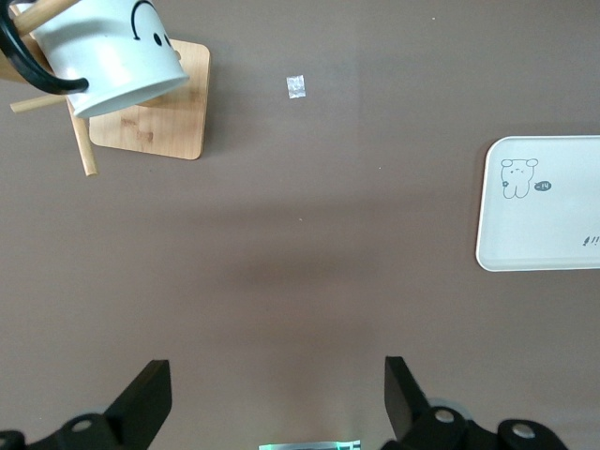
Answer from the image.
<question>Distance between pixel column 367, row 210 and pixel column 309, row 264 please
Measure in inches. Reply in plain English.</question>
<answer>Straight line: 5.1 inches.</answer>
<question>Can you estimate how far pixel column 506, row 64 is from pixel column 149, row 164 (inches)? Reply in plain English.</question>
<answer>I'd say 21.7 inches.</answer>
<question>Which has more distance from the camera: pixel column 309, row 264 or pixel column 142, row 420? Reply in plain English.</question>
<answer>That's pixel column 309, row 264.</answer>
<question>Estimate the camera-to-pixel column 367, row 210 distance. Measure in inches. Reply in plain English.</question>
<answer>Around 22.7 inches.</answer>
